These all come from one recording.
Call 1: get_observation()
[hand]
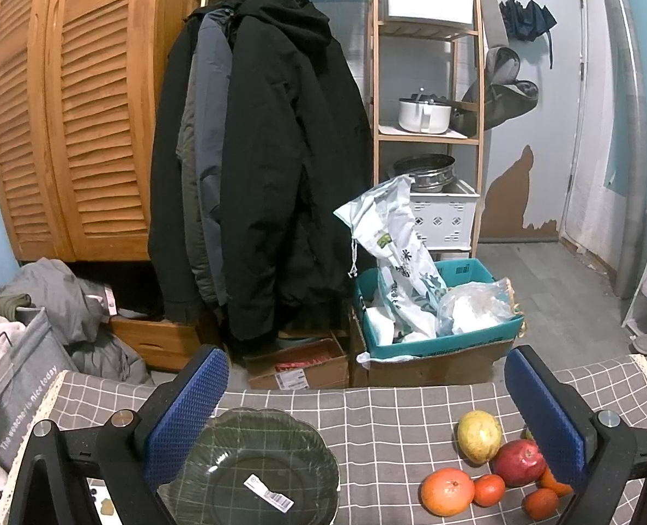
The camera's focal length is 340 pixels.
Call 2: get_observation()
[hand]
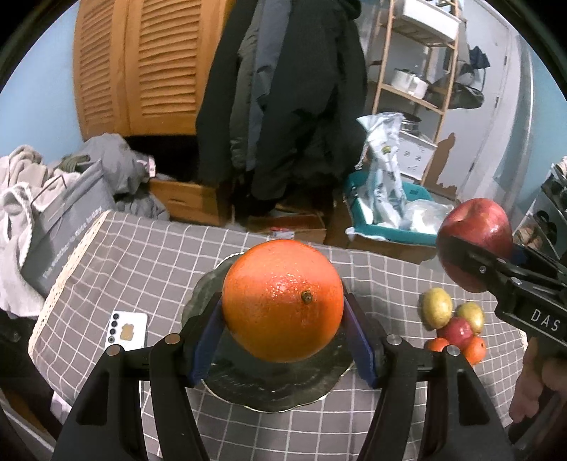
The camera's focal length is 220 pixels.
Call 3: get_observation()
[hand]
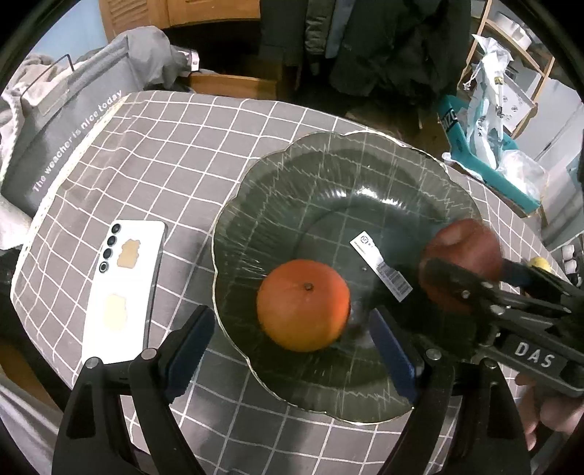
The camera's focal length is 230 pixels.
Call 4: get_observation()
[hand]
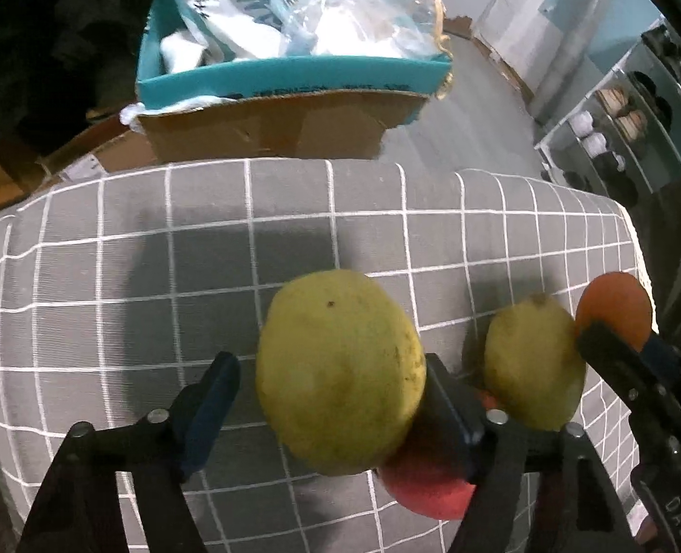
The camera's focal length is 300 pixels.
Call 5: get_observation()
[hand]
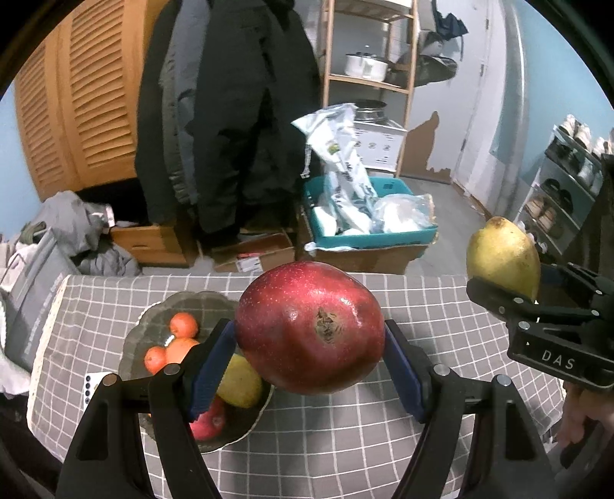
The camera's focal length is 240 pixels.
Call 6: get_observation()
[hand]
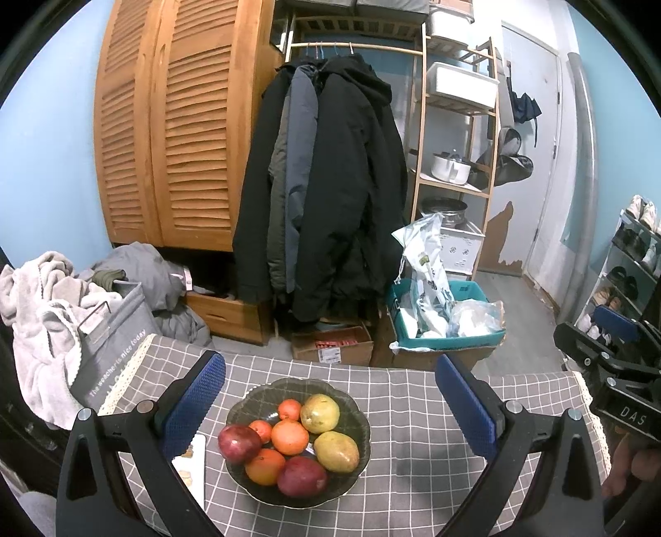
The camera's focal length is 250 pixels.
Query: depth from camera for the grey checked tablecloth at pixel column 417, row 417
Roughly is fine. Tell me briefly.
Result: 399 millimetres or so.
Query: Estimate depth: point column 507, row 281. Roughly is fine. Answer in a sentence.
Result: I'd estimate 1623 millimetres.
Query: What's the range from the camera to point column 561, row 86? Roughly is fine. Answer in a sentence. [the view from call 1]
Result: The depth is 1286 millimetres.
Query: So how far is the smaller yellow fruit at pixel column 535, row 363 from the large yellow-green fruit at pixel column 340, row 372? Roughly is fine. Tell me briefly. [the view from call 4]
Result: Approximately 100 millimetres.
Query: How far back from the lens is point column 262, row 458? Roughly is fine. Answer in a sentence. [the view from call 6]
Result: It's 300 millimetres away.
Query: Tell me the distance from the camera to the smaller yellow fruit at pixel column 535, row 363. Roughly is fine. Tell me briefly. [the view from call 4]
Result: About 114 millimetres from the camera.
